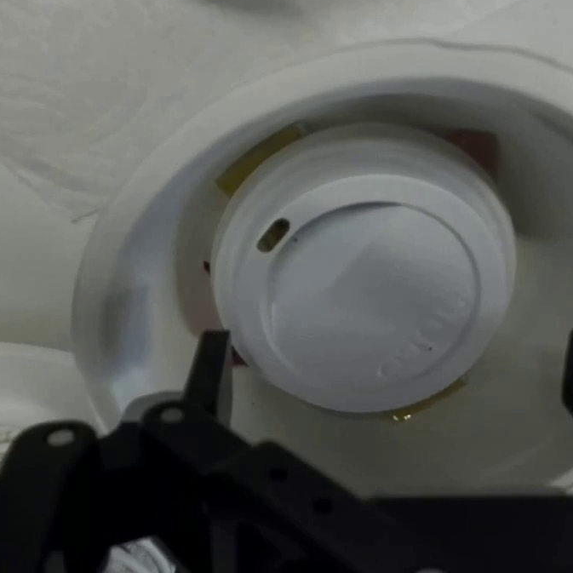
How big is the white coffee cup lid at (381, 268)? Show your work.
True size ≈ 8.5 cm
Endpoints: (213, 268), (513, 268)
Size in pixels = 513 − 213 = 300 px
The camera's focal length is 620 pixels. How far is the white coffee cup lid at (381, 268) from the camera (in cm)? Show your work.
Distance from the camera = focal length × true size ÷ size in pixels = 620 × 8.5 ÷ 300 = 17.6 cm
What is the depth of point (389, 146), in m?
0.164
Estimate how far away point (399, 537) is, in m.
0.076
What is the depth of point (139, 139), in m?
0.174
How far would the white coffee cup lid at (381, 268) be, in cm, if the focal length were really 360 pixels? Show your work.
Distance from the camera = focal length × true size ÷ size in pixels = 360 × 8.5 ÷ 300 = 10.2 cm
